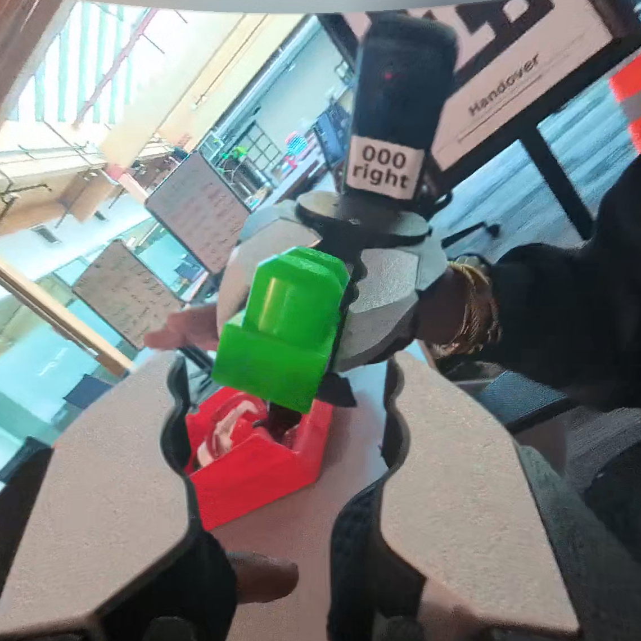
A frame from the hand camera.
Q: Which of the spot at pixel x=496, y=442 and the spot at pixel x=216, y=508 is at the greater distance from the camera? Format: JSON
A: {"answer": "spot at pixel x=216, y=508"}
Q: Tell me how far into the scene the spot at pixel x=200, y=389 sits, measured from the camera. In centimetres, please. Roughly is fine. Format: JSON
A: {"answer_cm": 269}
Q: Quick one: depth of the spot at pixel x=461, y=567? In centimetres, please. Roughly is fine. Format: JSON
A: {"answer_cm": 6}
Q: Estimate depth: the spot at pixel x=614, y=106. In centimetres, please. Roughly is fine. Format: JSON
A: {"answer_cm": 249}
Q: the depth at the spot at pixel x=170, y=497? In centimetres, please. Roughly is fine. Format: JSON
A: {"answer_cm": 7}
